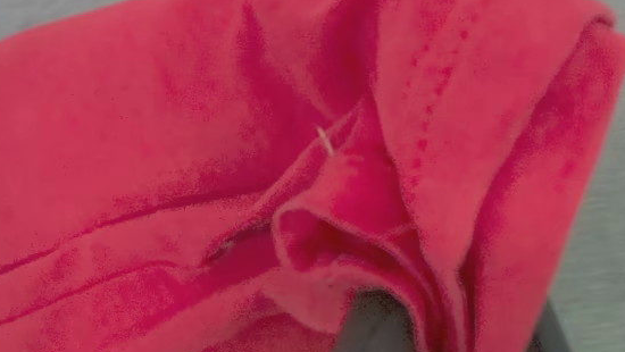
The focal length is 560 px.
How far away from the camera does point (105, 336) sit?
0.175 metres

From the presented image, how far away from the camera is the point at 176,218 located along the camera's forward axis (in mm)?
169

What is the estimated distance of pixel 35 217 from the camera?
182 mm

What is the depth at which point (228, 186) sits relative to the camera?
0.167 m

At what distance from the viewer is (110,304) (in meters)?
0.176

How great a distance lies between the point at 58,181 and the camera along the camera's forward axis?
17.9cm

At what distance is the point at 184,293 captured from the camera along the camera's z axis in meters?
0.169

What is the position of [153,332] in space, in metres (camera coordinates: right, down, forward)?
(-0.041, 0.041, 0.169)

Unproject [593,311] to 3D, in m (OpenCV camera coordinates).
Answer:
(0.083, 0.042, 0.161)

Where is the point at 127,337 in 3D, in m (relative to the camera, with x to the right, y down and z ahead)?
(-0.048, 0.043, 0.173)

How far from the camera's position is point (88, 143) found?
0.578 ft

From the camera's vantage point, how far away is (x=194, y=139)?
0.542 feet
